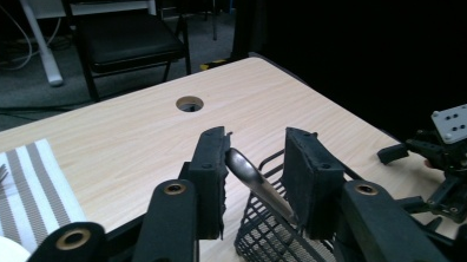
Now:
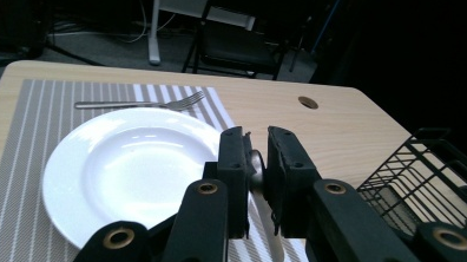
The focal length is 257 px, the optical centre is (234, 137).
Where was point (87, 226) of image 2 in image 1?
out of view
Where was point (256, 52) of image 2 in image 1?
[155, 39]
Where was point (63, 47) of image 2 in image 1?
out of view
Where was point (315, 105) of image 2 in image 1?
[201, 103]
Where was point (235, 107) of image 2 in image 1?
[80, 158]
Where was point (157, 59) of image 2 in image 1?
[58, 78]
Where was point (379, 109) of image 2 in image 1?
[284, 74]
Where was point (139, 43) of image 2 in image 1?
[33, 64]
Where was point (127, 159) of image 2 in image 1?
out of view
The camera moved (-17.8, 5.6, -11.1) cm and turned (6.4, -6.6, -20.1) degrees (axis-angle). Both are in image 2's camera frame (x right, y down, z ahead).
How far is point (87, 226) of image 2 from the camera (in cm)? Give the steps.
Same point in image 1: out of view, so can't triangulate
Depth by eye ≈ 22.1 cm
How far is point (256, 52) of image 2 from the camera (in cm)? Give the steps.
Same point in image 1: (155, 39)
Lens distortion: small
With the camera's turn undone = (155, 39) rotated by (-6.4, 6.6, 20.1) degrees = (219, 57)
Parallax in x = 219 - 256 = -37 px
Pixels from centre = 219 - 234 = -15 px
Depth = (focal length · move right - pixels from centre · move ahead) / parallax = (257 · (-17.8) - (-15) · (-11.1)) / (-37) = (-4574.6 - 166.5) / (-37) = -4741.1 / (-37) = 128.1 cm
